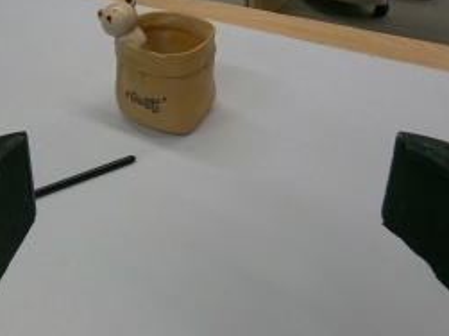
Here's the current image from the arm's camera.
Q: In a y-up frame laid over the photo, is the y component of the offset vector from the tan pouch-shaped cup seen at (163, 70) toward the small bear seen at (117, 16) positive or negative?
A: positive
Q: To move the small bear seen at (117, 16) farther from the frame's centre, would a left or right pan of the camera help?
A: right
